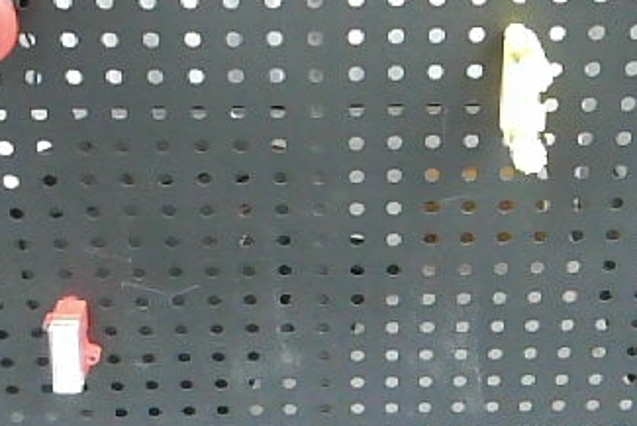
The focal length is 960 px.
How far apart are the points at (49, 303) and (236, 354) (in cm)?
8.6
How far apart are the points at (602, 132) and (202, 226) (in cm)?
17.2
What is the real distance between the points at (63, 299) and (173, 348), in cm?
5.4
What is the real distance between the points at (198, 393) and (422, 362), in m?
0.106
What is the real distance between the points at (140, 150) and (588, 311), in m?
0.210
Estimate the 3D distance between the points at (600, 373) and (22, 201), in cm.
27.2
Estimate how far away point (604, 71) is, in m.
0.384
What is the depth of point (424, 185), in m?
0.405
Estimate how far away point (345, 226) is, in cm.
41.3
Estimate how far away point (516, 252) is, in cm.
41.9
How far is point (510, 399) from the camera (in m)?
0.456
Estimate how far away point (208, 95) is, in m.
0.384
